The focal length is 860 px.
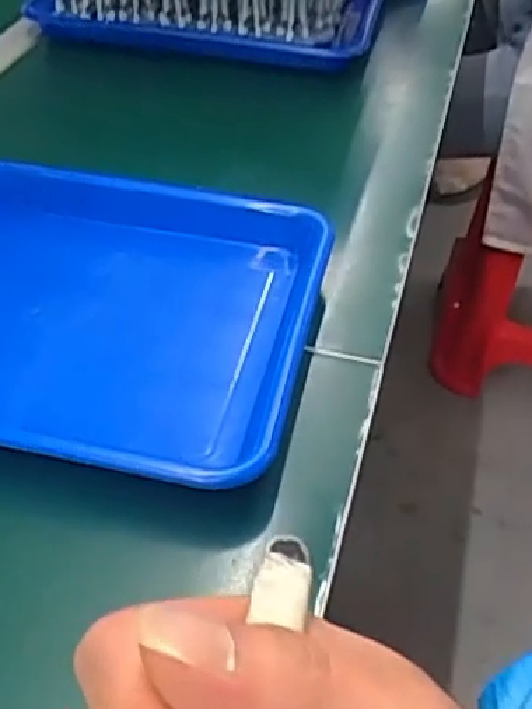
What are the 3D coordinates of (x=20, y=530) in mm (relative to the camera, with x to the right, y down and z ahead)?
(-118, 85, 406)

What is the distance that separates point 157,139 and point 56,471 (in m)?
0.55

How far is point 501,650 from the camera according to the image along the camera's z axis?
121.9 cm

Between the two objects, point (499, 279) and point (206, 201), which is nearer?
point (206, 201)

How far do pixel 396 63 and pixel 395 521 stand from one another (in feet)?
2.19

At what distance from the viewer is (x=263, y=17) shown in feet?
2.88

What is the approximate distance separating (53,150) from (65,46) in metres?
0.10

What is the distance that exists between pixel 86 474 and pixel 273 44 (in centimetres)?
56.2

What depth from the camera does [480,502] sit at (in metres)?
1.40

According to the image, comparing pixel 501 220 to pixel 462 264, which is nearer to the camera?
pixel 501 220

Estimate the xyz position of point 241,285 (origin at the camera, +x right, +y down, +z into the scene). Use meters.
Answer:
(-0.017, -0.047, 0.597)

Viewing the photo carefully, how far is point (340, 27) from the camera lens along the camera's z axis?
897 millimetres

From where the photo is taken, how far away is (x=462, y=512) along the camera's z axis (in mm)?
1364

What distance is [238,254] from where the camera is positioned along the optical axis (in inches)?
23.44

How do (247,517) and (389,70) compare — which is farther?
(389,70)

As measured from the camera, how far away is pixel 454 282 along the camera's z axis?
1.66m

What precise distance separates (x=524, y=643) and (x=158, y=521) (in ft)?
3.17

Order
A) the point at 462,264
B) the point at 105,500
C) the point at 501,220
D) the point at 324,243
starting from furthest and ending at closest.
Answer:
the point at 462,264 > the point at 501,220 > the point at 324,243 > the point at 105,500

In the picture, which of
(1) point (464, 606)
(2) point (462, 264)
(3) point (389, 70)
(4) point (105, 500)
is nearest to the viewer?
(4) point (105, 500)

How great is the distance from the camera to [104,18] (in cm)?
86.5

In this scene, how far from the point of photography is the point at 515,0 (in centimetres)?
143.4

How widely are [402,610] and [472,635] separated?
0.12 m

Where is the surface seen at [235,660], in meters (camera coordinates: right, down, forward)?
(-0.005, 0.055, 0.152)
